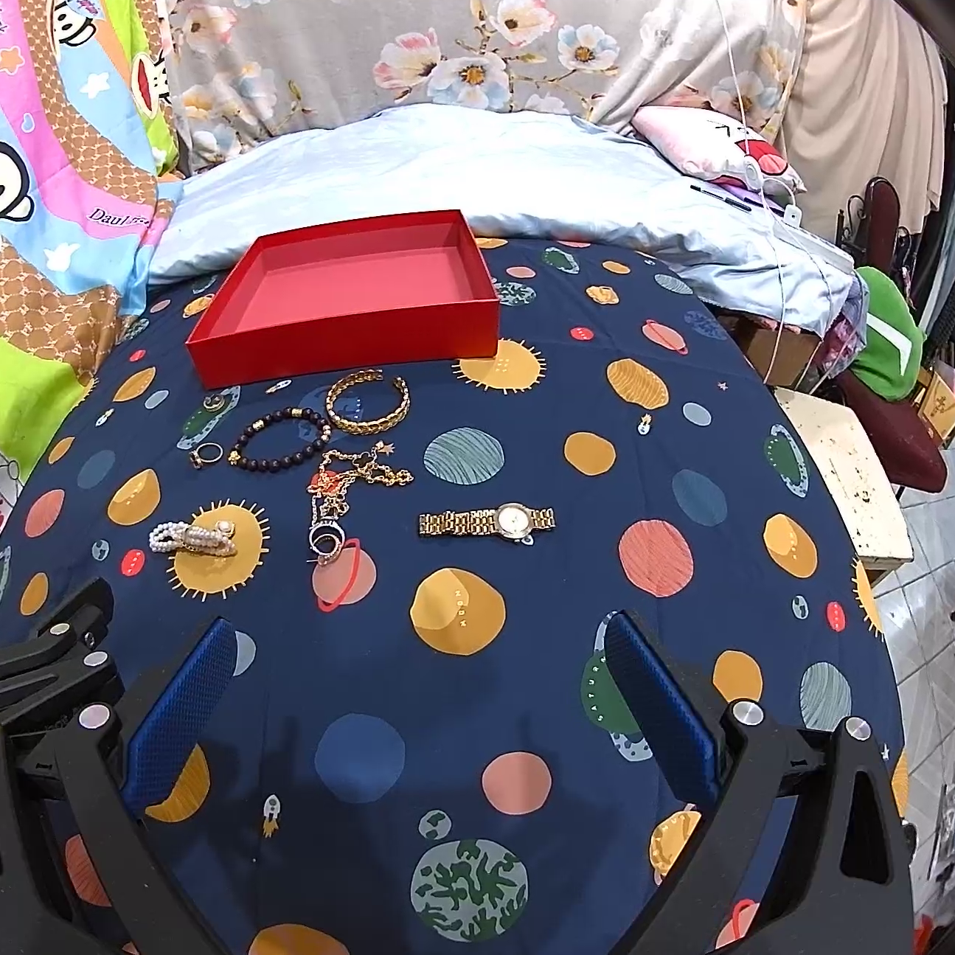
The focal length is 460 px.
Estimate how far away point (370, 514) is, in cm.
26.5
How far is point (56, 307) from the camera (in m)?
0.40
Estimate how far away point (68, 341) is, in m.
0.38
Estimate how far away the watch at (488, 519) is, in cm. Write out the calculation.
Actual span ≈ 7.7 cm
Endpoints: (419, 516), (554, 523)
Apparent span = sqrt((554 - 419)^2 + (523 - 516)^2) = 135 px
Depth = focal length * actual span / apparent span = 460 * 7.7 / 135 = 26.2 cm
